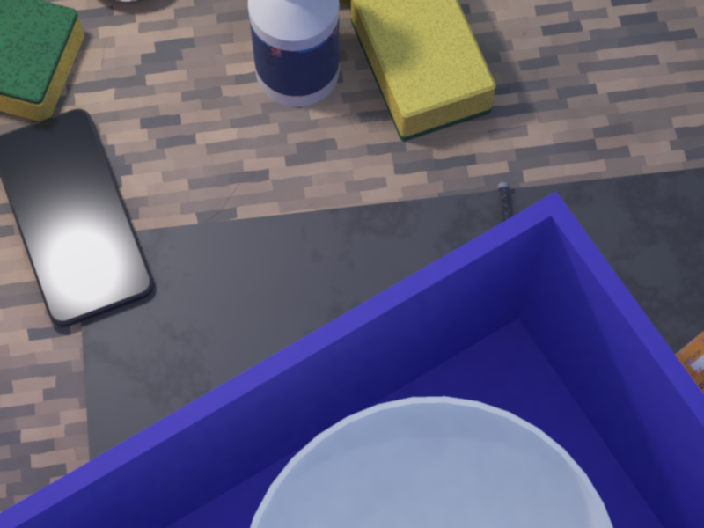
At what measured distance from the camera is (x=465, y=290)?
33.27 inches

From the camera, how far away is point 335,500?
2.635ft

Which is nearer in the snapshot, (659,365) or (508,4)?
(659,365)

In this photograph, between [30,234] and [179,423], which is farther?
[30,234]

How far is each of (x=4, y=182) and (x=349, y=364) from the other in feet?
0.981

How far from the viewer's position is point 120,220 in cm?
98.7

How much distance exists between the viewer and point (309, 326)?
0.969m

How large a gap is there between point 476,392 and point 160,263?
0.223m

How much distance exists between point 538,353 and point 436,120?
0.172 meters

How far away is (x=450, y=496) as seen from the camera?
2.679 ft

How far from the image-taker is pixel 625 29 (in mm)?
1054

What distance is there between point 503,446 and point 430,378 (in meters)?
0.165

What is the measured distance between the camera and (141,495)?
828 millimetres

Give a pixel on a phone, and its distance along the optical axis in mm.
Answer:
(72, 218), 987 mm

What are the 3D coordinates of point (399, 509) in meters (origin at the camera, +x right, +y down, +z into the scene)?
(0.026, 0.133, 0.814)

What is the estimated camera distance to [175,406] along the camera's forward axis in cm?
94.9

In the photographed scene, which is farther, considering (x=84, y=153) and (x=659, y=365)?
(x=84, y=153)

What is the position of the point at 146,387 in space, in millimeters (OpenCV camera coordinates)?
(-131, 79, 954)
